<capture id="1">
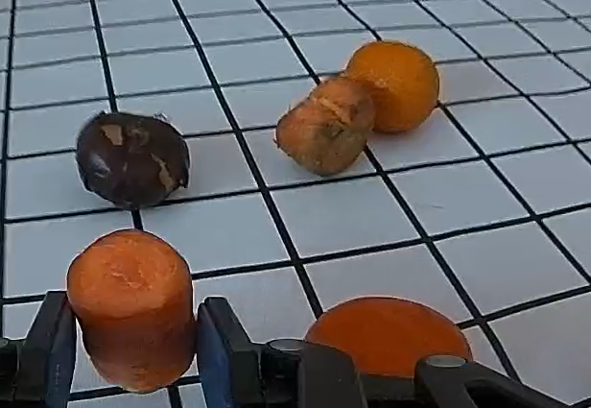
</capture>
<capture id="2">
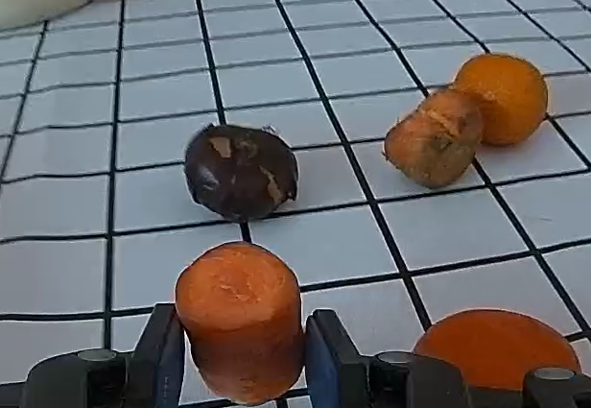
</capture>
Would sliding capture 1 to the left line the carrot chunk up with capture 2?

No

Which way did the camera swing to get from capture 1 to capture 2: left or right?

Left

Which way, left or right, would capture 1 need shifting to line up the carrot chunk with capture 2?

Right

